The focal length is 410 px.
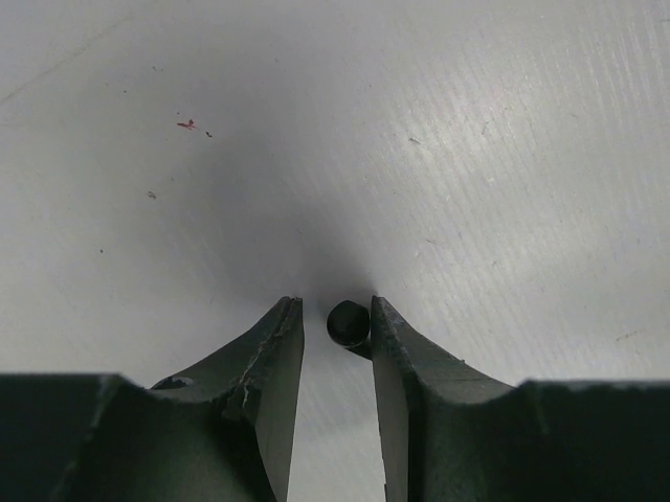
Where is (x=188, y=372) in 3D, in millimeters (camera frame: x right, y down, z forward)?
(-28, 23, 79)

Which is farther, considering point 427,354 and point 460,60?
point 460,60

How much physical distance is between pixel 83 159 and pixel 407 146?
0.109 metres

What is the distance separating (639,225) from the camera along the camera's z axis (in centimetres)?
14.0

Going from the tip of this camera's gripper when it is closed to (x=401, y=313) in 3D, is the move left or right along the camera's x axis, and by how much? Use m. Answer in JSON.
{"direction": "right", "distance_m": 0.024}

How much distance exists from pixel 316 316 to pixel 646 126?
12.7 cm

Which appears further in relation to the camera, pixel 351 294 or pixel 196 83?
pixel 351 294

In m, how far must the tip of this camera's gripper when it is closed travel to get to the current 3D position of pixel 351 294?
0.007

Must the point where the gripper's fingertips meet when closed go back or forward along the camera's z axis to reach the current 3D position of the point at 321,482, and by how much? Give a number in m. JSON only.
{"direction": "forward", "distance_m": 0.028}

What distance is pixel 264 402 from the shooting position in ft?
0.244

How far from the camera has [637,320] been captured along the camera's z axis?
0.494 feet

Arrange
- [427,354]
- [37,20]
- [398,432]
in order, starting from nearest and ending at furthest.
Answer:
[398,432]
[427,354]
[37,20]

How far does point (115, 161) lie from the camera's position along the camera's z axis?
138mm

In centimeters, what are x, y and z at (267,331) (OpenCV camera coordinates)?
(-1.8, 2.0, 10.6)

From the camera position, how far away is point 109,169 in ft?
0.454

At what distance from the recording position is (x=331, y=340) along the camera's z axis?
6.14 inches

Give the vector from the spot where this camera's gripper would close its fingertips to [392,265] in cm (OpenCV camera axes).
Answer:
(2.0, -1.4, -0.3)

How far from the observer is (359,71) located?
127mm

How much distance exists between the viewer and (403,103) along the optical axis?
0.426ft

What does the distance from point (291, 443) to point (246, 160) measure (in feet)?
0.294

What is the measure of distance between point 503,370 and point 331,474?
85 millimetres

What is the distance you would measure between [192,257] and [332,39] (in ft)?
0.286

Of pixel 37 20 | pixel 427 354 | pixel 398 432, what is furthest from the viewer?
pixel 37 20

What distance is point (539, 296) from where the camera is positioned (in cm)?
14.9

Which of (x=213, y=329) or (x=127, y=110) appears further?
(x=213, y=329)

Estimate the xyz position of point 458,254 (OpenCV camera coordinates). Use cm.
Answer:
(4.3, 0.0, 14.5)

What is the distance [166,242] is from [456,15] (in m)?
0.120
